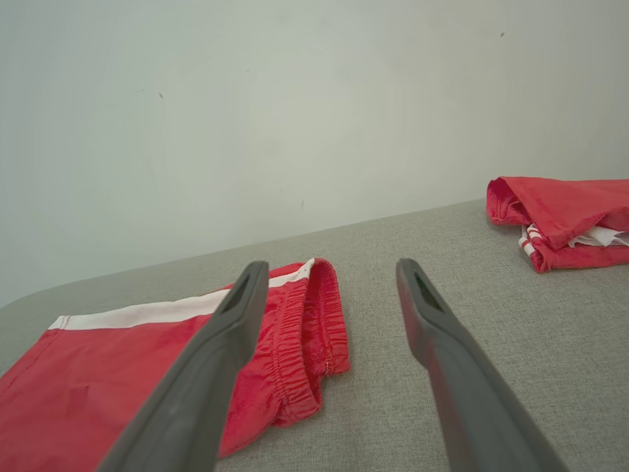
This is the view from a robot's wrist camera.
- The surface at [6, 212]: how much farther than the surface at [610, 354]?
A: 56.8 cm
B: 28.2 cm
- A
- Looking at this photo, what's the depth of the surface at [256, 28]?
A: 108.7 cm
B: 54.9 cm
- B
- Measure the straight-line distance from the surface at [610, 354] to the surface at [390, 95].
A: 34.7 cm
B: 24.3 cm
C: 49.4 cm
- C
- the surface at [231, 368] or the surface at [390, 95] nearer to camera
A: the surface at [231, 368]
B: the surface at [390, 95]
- A
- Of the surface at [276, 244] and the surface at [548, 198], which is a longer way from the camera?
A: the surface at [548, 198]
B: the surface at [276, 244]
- B
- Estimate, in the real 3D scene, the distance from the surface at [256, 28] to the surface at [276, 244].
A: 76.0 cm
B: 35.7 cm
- B
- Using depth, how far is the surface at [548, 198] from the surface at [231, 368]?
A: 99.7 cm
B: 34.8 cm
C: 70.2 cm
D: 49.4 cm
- B
